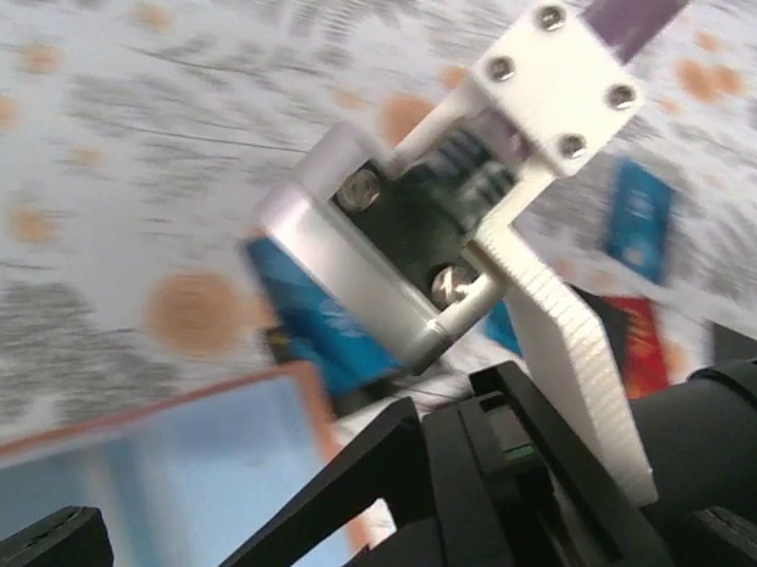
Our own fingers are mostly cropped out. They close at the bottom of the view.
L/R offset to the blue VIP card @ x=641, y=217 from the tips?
16.7 cm to the right

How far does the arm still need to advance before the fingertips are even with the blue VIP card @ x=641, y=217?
About 33.7 cm

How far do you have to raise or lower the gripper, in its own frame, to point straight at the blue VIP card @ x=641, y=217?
4.4 cm down

